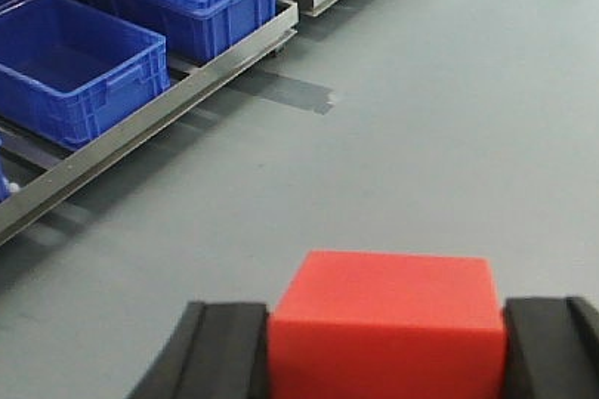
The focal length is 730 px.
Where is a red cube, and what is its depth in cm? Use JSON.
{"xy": [388, 343], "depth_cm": 10.2}
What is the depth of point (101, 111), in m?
1.705
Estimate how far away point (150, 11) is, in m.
1.950
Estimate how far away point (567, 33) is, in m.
2.415
